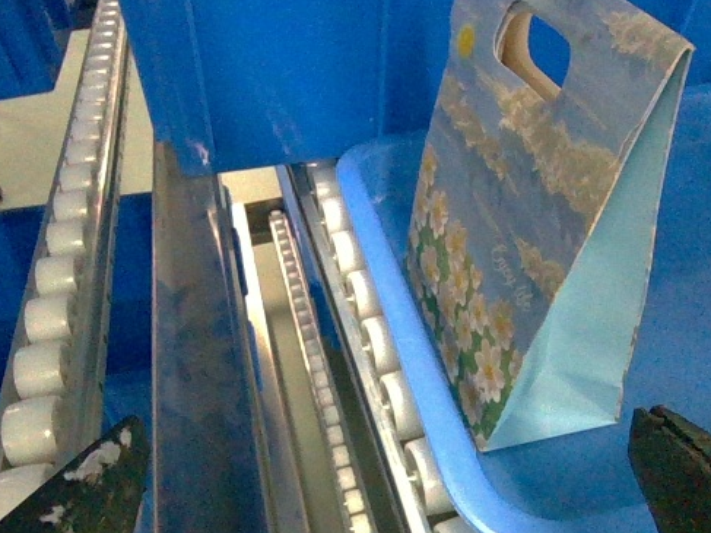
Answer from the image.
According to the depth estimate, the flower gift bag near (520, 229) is 19.3cm from the camera.
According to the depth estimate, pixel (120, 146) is 49.4cm from the camera.
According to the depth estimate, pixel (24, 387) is 27.2cm from the camera.
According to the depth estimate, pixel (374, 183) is 35.7cm from the camera.
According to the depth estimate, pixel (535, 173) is 18.4cm from the camera.
